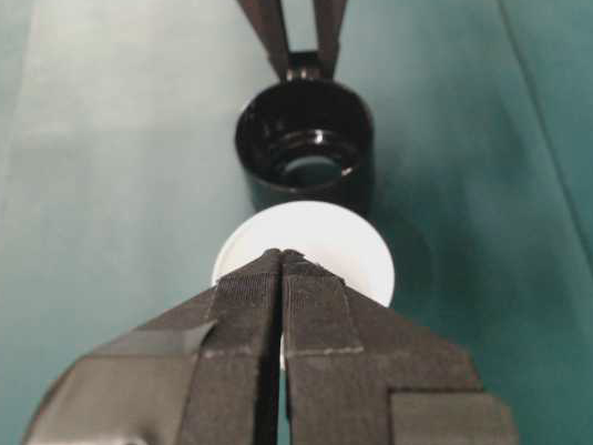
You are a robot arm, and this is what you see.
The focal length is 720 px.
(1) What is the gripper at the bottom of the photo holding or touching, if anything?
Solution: It isn't clearly holding anything, though its closed jaws overlap a round white object in the view.
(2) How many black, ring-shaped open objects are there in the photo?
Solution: There is one black, ring-shaped open object.
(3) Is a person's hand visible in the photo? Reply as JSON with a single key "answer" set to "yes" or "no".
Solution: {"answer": "no"}
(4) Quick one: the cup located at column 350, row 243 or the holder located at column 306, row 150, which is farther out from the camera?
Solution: holder
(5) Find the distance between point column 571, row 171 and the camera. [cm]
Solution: 41.0
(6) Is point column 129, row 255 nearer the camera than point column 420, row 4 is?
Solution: Yes
